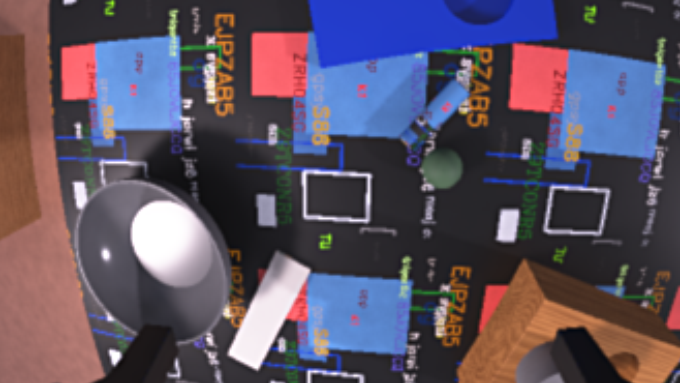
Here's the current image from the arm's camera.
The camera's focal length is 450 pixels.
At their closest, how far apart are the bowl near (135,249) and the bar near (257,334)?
1 in

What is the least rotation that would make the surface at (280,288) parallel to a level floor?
0 degrees

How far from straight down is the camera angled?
19 degrees

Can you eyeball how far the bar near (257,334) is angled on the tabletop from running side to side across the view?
63 degrees

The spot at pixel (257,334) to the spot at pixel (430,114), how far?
9 in

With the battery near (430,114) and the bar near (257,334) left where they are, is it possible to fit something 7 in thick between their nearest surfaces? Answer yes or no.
no

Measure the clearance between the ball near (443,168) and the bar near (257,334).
4 in

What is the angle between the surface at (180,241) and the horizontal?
0 degrees

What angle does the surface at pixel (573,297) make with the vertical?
0 degrees

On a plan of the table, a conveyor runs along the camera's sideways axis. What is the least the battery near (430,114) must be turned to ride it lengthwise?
49 degrees

